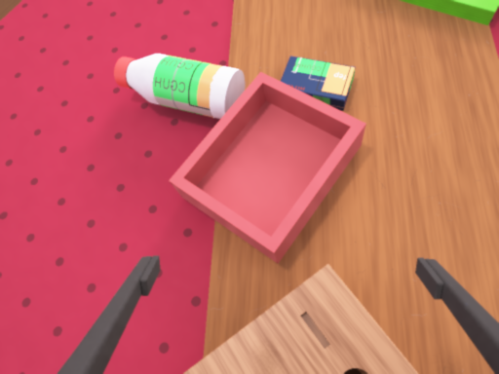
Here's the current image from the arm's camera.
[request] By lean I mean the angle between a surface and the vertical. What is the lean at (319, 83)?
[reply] 90°
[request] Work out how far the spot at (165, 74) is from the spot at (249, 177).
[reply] 0.125 m
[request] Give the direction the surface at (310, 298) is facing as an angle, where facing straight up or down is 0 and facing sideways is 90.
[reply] 0°
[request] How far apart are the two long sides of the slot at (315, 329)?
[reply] 0.005 m
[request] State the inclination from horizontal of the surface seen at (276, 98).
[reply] 90°
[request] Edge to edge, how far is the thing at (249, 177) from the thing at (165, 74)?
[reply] 0.005 m
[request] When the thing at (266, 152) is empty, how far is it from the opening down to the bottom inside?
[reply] 0.028 m
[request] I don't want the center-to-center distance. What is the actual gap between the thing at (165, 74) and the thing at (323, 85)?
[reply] 0.033 m
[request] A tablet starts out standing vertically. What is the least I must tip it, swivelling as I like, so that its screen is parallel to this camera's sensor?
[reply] 65°
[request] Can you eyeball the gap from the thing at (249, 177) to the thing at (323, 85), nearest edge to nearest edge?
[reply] 0.005 m
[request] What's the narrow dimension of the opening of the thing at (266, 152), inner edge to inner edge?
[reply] 0.090 m
